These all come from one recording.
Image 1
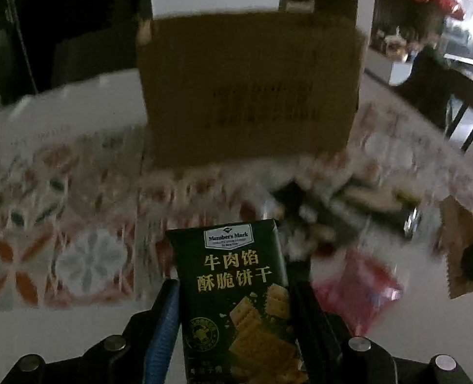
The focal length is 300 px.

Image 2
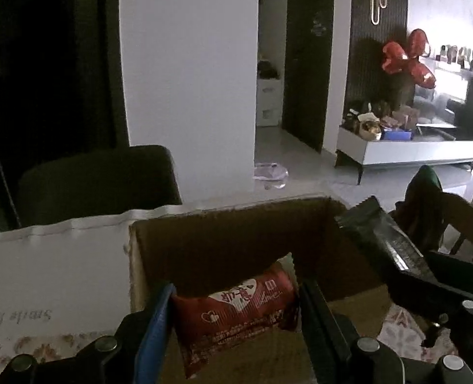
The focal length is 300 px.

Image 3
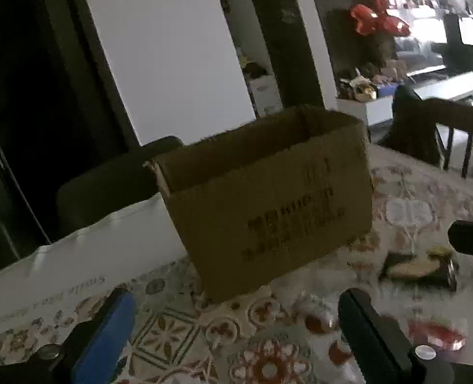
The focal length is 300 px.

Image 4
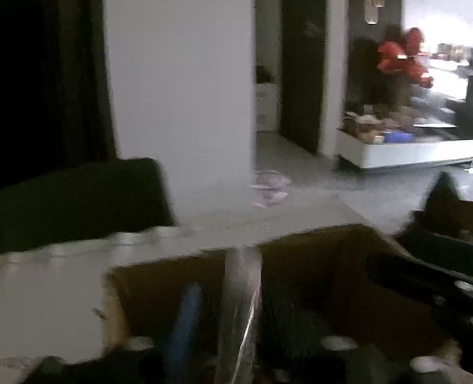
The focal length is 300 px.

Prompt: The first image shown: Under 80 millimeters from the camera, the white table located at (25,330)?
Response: no

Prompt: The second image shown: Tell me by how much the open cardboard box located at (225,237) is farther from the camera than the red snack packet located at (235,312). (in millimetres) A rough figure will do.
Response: roughly 214 millimeters

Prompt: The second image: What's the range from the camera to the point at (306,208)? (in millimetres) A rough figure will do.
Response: roughly 338 millimeters

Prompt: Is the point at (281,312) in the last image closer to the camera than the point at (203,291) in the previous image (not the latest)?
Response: yes

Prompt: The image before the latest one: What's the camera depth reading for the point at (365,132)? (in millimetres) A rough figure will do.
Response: roughly 305 millimeters

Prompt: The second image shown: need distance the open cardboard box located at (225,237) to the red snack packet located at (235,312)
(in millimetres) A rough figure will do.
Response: roughly 215 millimeters

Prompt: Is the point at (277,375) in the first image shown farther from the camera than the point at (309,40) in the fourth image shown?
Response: no

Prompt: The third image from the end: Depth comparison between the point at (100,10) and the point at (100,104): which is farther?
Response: the point at (100,104)

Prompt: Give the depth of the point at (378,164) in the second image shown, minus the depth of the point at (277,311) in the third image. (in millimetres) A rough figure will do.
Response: 1935 millimeters

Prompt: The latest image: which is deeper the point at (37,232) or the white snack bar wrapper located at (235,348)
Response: the point at (37,232)

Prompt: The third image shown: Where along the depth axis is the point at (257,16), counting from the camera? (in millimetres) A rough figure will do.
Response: roughly 3133 millimeters

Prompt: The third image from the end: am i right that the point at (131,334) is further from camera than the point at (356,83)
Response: no

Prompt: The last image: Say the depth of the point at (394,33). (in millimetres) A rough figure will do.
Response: roughly 2092 millimeters

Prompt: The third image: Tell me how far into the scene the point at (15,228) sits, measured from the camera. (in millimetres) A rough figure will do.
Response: roughly 1362 millimeters

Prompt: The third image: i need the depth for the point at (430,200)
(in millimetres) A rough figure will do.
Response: roughly 380 millimeters

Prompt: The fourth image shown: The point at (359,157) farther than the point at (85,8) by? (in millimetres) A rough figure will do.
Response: roughly 1206 millimeters

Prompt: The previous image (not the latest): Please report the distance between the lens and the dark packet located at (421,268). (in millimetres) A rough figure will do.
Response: roughly 269 millimeters

